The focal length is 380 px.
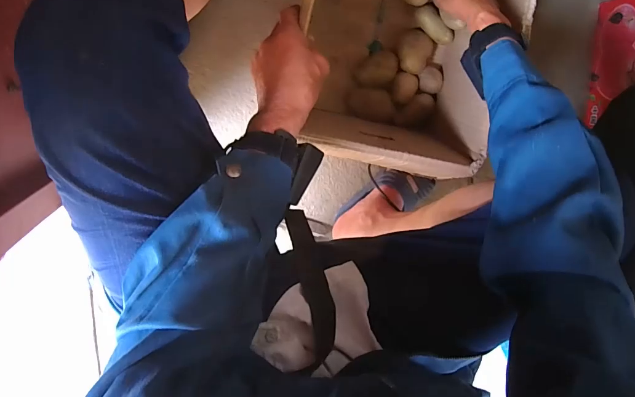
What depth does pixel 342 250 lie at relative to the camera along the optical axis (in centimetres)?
45.7

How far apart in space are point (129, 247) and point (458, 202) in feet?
1.237

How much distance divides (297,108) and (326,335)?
22.6 centimetres

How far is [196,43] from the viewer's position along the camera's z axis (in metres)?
0.584

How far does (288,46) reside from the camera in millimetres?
376

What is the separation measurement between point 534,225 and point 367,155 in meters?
0.238

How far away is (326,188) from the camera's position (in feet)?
2.320

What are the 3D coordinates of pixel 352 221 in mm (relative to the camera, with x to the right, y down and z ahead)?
(60, 39, 641)

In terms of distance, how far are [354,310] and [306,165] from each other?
0.165 metres

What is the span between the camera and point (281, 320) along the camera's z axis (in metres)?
0.369

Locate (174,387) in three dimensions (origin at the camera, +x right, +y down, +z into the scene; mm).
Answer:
(-91, 121, 208)

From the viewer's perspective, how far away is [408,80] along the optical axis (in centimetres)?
61.4

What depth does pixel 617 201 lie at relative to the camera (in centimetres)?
23.5

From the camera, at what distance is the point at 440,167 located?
1.481 feet

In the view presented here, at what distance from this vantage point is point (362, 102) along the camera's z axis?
2.033ft

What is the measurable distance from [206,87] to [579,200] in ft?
1.918

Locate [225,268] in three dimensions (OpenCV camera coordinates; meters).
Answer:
(-0.070, 0.053, 0.282)
